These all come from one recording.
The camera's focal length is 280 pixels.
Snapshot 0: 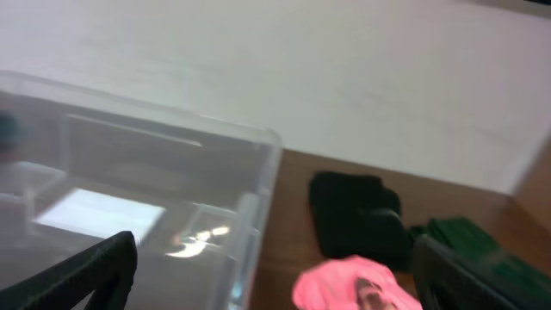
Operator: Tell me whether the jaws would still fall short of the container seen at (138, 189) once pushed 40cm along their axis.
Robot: no
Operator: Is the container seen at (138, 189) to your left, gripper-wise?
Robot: yes
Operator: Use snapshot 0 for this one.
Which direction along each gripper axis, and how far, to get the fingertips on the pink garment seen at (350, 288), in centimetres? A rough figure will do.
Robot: right: 7cm, then down: 16cm, then forward: 12cm
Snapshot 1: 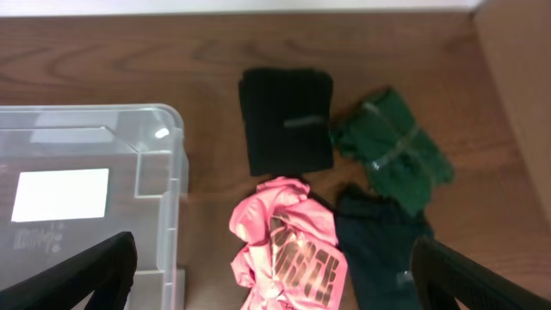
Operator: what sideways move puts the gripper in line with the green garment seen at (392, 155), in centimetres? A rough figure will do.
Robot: right: 17cm
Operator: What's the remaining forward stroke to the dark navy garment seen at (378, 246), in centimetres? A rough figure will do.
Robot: about 23cm
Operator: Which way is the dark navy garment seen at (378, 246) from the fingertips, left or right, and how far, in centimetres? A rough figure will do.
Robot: right: 15cm
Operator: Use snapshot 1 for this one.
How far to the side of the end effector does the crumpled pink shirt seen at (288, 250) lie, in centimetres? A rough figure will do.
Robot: right: 2cm
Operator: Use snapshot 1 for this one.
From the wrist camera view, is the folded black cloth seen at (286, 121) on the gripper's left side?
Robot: no
